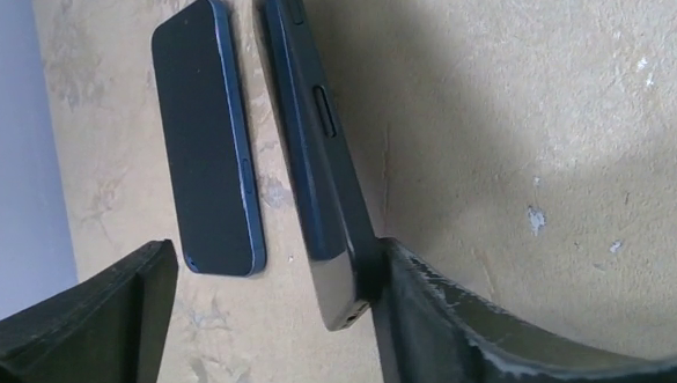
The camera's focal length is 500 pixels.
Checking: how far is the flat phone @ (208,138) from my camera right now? 25.8 cm
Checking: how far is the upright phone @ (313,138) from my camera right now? 13.6 cm
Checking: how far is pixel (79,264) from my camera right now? 42.8 cm
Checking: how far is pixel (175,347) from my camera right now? 32.7 cm
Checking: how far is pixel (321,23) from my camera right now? 21.1 cm
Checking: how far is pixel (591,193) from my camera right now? 15.1 cm
